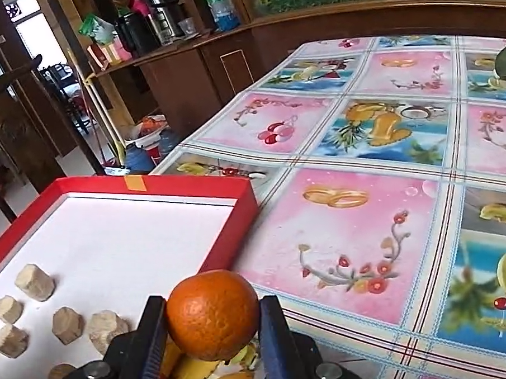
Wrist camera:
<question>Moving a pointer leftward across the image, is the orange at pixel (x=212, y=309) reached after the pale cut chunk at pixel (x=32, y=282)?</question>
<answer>No.</answer>
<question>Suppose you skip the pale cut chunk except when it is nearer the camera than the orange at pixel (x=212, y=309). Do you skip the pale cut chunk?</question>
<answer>Yes.</answer>
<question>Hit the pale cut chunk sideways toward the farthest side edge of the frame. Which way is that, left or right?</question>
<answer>Right.</answer>
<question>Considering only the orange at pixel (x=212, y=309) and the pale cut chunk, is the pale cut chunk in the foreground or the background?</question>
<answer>The background.</answer>
